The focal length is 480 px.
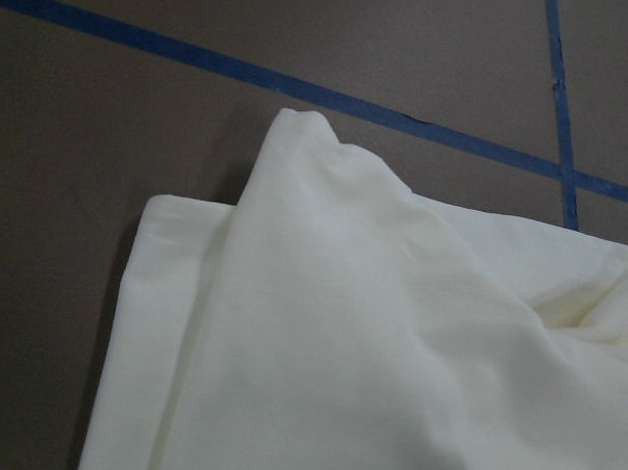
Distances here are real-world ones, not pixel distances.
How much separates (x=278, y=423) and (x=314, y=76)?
14.8 centimetres

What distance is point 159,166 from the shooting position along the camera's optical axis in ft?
0.599

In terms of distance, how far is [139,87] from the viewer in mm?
188

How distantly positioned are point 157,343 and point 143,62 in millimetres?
110

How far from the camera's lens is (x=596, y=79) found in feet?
0.982

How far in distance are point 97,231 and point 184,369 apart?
57 millimetres

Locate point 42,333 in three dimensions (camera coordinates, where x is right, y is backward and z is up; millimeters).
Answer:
(-86, -154, -31)

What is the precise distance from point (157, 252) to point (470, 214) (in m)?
0.134

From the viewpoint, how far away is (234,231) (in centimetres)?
17.0

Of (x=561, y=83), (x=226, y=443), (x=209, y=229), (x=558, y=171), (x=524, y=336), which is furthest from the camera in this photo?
(x=561, y=83)

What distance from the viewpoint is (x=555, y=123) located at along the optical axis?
0.895 feet

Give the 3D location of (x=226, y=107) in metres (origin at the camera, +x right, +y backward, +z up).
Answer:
(-0.036, -0.199, 0.052)

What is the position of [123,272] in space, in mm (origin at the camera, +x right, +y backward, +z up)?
(-66, -167, -13)

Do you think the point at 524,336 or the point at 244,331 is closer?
the point at 244,331

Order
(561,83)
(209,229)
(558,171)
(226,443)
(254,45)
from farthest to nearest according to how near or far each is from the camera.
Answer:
(561,83) → (558,171) → (254,45) → (209,229) → (226,443)

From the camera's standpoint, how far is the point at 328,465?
0.518 ft

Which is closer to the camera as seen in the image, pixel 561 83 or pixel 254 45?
pixel 254 45

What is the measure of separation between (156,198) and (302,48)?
0.102 meters

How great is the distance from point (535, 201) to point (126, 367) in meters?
0.207

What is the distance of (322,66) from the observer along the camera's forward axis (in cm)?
22.3

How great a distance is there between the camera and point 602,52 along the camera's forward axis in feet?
1.018

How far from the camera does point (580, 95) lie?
28.9 cm

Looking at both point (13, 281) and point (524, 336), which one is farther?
point (524, 336)
